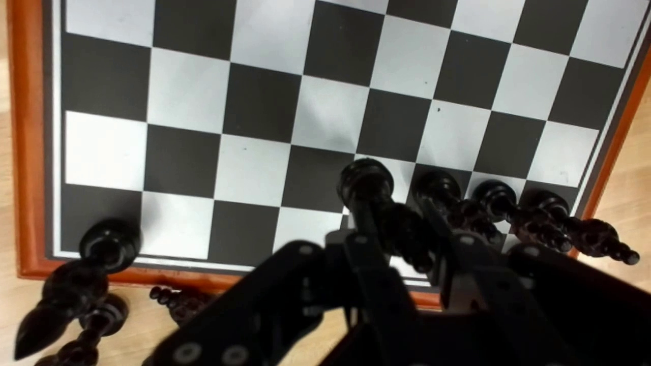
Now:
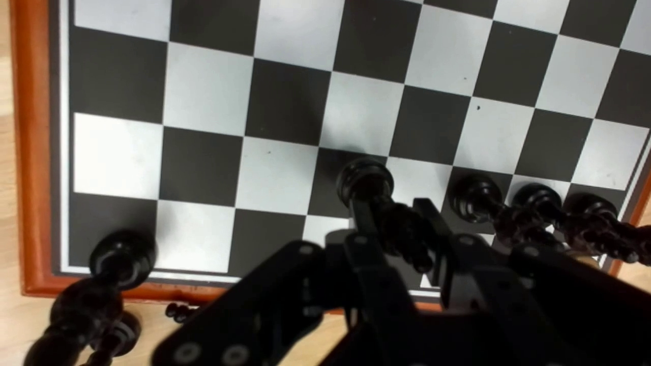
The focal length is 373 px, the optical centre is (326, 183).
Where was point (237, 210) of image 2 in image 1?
[215, 201]
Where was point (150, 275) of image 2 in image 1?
[136, 260]
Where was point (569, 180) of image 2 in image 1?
[525, 177]
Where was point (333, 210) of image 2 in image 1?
[305, 203]
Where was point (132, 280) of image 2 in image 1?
[119, 264]
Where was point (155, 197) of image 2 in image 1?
[140, 189]
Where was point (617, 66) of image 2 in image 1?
[567, 73]
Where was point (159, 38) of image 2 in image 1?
[144, 44]
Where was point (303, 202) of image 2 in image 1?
[277, 195]
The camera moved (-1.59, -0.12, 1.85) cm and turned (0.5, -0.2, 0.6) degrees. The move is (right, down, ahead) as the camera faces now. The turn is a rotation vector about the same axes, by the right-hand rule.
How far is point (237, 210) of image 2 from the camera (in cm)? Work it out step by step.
In image 1: (215, 201)
Lens distortion: small
With the camera's turn undone = (215, 201) rotated by (-0.5, 0.2, -0.6) degrees = (217, 205)
Parallax in x = 217 - 237 = -20 px
Pixels from centre = 217 - 326 = -109 px
Depth = (focal length · move right - pixels from centre · move ahead) / parallax = (373 · (-1.59) - (-109) · 1.85) / (-20) = (-593.07 - (-201.65)) / (-20) = -391.42 / (-20) = 19.6 cm
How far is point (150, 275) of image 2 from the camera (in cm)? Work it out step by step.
In image 1: (136, 260)
Lens distortion: small
With the camera's turn undone = (136, 260) rotated by (-0.5, 0.2, -0.6) degrees = (138, 265)
Parallax in x = 138 - 150 = -12 px
Pixels from centre = 138 - 326 = -188 px
Depth = (focal length · move right - pixels from centre · move ahead) / parallax = (373 · (-1.59) - (-188) · 1.85) / (-12) = (-593.07 - (-347.8)) / (-12) = -245.27 / (-12) = 20.4 cm
